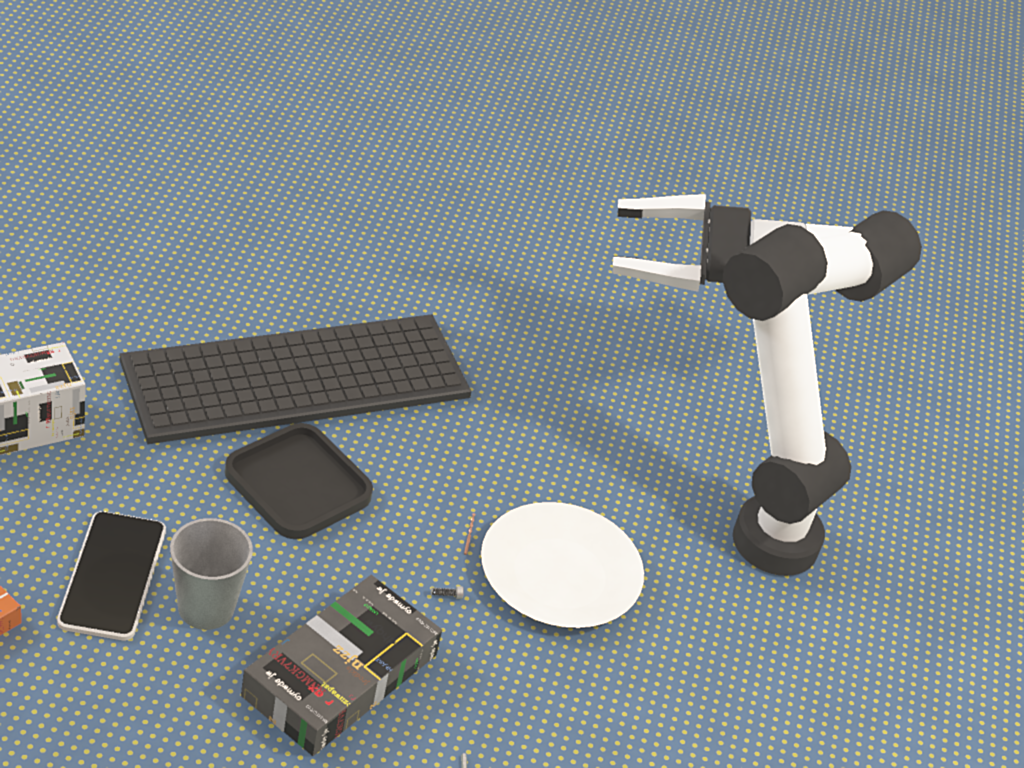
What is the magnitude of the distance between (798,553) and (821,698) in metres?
0.162

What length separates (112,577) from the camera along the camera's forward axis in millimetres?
1760

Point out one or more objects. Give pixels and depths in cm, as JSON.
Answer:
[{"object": "tray", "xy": [298, 480], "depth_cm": 190.1}, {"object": "bolt", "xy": [449, 592], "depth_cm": 181.8}]

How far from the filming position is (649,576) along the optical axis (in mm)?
1890

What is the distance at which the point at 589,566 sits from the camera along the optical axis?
188.1cm

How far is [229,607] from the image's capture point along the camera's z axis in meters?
1.732

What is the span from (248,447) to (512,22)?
960mm

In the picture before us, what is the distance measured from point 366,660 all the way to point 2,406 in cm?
44.9

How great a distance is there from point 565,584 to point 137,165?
31.03 inches

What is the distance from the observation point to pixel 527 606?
1.814 meters

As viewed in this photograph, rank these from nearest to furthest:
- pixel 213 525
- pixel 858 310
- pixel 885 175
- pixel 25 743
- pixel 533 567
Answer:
pixel 25 743 → pixel 213 525 → pixel 533 567 → pixel 858 310 → pixel 885 175

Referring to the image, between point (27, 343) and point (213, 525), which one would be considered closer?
point (213, 525)

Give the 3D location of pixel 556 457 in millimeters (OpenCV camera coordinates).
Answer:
(48, 79, 1994)

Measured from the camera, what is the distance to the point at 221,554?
1753 millimetres

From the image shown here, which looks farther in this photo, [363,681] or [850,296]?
[850,296]

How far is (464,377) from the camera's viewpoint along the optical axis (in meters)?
2.045

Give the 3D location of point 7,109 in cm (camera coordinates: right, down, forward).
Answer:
(-62.1, -33.8, 227.9)

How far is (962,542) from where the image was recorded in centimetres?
200.5
